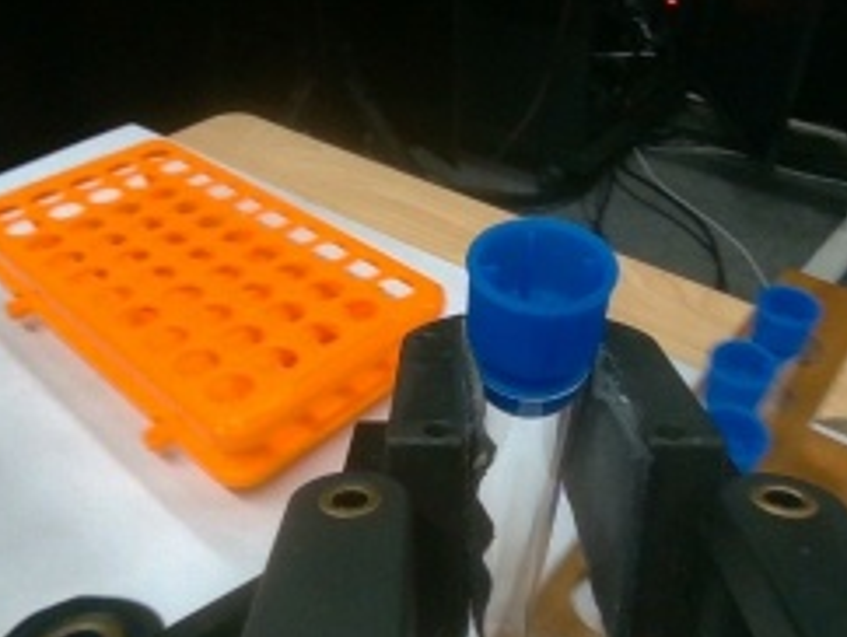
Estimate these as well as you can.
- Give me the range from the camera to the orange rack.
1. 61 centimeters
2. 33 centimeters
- 2
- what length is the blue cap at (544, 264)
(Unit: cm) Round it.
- 2 centimeters
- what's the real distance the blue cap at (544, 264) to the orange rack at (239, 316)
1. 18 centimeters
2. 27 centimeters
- 2
